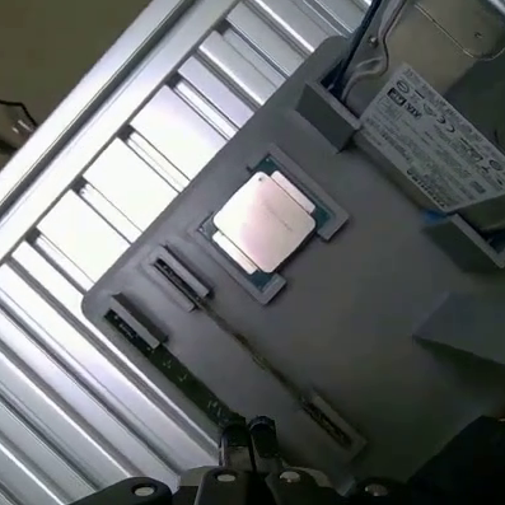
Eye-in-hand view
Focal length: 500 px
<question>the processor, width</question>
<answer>4.4 centimetres.</answer>
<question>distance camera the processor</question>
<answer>25.5 centimetres.</answer>
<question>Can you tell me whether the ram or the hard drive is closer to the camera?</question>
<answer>The hard drive.</answer>
